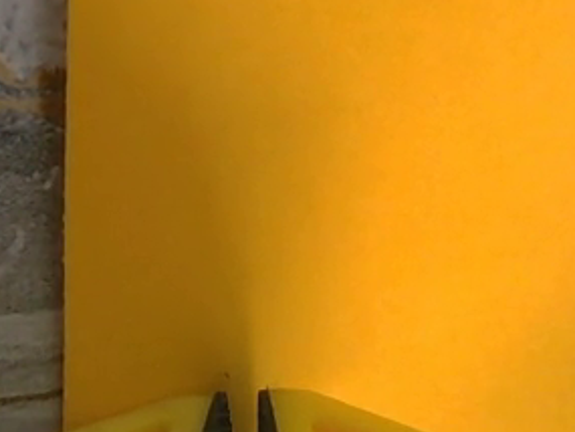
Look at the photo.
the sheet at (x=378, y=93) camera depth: 9 cm
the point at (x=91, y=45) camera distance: 7 cm
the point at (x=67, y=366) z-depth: 8 cm
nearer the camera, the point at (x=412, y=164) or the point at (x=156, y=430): the point at (x=156, y=430)
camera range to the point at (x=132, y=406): 9 cm
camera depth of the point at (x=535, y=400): 14 cm
